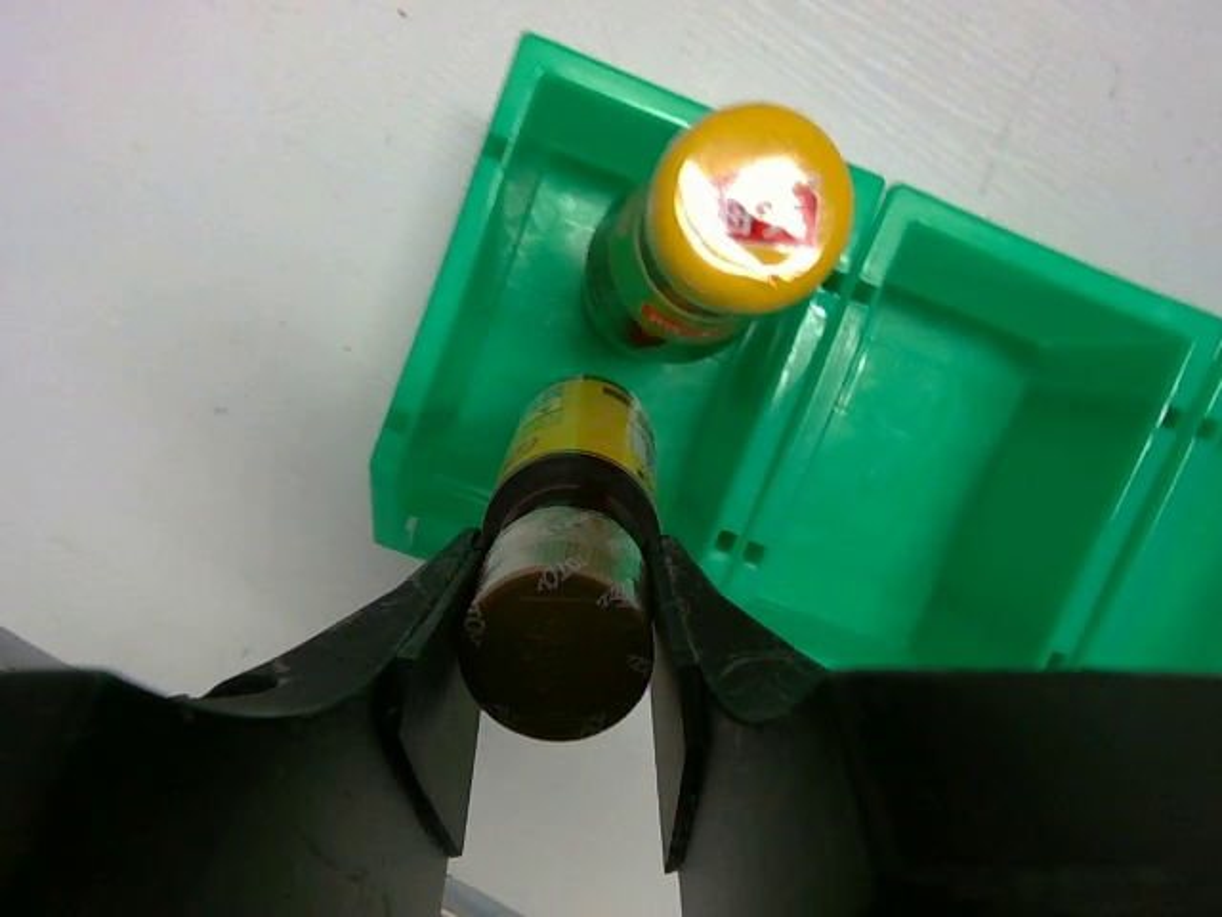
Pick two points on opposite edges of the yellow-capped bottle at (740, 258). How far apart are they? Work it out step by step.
Real size: about 3.1 cm
Edges: (652, 178), (790, 304)
Size in pixels = sqrt((790 - 652)^2 + (304 - 178)^2) = 187 px
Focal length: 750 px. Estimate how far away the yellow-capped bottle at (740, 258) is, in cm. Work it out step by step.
Depth = focal length * real size / size in pixels = 750 * 3.1 / 187 = 12.4 cm
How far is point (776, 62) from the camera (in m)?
0.30
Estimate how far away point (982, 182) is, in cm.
30.4
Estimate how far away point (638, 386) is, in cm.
31.2
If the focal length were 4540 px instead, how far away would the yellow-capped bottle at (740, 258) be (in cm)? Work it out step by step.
Depth = focal length * real size / size in pixels = 4540 * 3.1 / 187 = 75.3 cm
